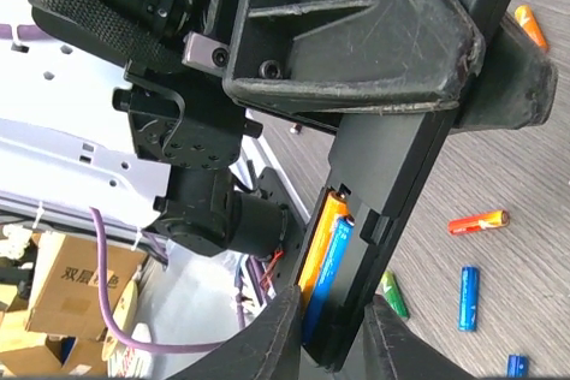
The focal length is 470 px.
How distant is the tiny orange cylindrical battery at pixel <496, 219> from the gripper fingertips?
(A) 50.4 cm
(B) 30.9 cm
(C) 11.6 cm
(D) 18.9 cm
D
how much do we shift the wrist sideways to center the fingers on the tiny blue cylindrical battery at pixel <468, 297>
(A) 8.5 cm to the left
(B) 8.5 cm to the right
B
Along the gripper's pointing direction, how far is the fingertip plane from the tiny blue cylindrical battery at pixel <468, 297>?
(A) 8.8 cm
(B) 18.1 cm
A
